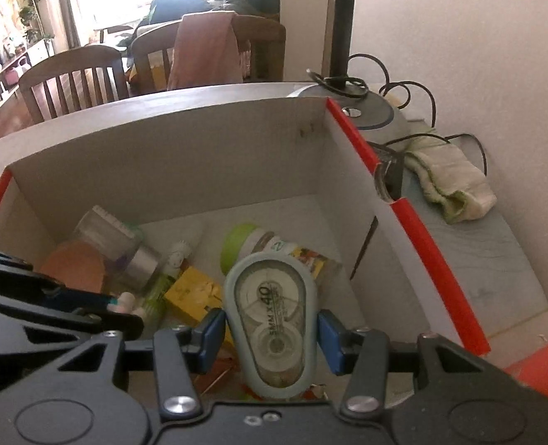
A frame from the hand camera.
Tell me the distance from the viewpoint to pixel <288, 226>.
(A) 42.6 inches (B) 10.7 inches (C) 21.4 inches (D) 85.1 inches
B
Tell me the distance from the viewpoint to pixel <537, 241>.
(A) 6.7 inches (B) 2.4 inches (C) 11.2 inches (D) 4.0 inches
C
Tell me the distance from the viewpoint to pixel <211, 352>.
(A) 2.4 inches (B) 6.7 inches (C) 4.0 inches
C
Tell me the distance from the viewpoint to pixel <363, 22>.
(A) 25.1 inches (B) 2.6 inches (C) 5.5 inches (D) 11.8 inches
A
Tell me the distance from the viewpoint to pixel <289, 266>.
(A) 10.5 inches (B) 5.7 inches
B
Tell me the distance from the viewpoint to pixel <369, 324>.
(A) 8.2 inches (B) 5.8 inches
A
